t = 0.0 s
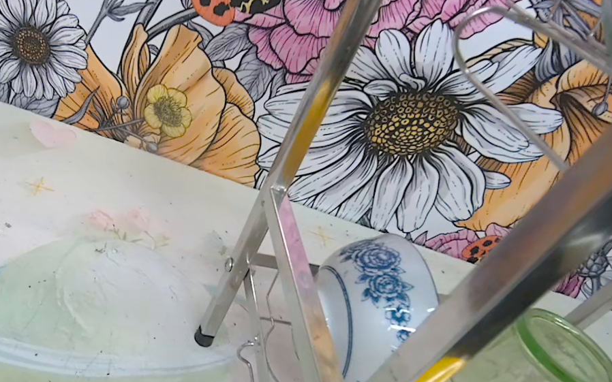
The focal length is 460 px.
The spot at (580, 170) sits 12.3 centimeters from the camera.
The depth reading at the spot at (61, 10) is 47.5 centimeters.
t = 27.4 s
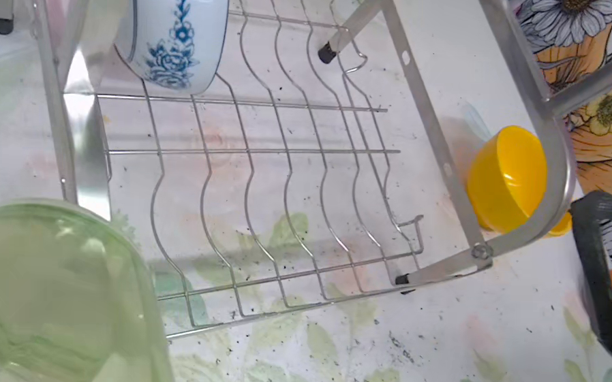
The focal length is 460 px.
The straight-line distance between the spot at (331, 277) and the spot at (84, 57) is 29.1 centimeters.
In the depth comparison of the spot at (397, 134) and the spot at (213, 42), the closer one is the spot at (213, 42).
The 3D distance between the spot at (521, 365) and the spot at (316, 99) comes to 31.4 centimeters.
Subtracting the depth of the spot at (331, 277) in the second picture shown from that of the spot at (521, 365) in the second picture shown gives 10.7 centimeters.
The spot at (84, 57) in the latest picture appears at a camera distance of 13.3 centimeters.
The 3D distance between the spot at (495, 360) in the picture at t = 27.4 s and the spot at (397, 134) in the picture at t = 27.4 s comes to 22.8 centimeters.
